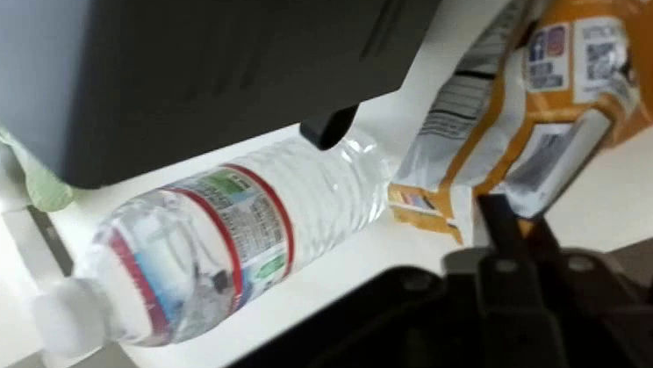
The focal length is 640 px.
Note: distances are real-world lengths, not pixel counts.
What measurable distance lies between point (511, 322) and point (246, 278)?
19.0 centimetres

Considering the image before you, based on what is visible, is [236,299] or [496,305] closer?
[496,305]

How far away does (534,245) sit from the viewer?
0.445 feet

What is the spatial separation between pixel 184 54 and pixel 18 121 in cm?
5.3

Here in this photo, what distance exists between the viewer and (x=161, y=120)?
0.647 ft

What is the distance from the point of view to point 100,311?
0.24 meters

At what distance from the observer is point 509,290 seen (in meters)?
0.12

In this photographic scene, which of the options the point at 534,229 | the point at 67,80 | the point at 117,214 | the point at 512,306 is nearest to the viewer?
the point at 512,306

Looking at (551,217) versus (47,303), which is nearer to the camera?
(47,303)

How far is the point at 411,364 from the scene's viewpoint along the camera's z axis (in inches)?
4.78

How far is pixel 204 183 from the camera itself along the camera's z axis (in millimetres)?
284

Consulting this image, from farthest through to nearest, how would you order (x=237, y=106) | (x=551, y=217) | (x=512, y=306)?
1. (x=551, y=217)
2. (x=237, y=106)
3. (x=512, y=306)

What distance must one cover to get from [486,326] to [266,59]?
142 millimetres

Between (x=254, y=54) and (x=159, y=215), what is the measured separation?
87 mm

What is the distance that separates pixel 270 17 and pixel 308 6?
1.8cm

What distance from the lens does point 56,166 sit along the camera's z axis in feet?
0.63

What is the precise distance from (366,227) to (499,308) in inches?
11.64

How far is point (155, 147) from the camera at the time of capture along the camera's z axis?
0.20 meters

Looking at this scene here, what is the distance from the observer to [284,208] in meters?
0.30

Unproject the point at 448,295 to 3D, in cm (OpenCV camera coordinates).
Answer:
(2.4, 2.2, 12.3)

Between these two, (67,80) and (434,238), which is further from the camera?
(434,238)

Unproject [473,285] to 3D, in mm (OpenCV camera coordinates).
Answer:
(29, 20, 126)

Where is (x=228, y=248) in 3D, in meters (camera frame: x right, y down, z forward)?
(-0.039, 0.026, 0.268)
